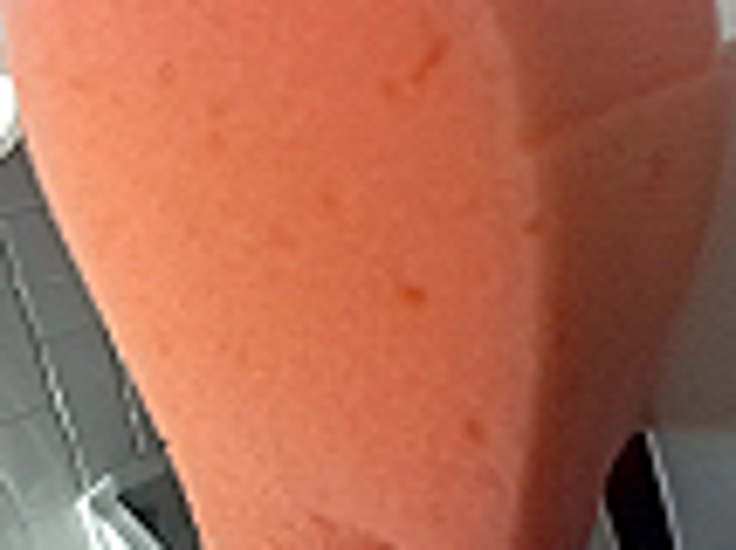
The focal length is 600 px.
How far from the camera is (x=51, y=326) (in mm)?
724

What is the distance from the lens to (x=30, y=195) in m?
0.663

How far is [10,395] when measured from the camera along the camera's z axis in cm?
71.6

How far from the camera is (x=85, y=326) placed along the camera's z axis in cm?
75.3

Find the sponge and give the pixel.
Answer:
[347,257]

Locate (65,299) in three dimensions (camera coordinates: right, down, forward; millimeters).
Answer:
(-359, 29, 725)

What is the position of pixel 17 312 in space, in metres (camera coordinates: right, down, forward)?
(-0.398, 0.043, 0.693)

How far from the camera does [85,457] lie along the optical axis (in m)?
0.809

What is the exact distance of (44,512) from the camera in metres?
0.793

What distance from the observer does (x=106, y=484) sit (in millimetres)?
830

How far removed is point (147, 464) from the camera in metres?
0.863
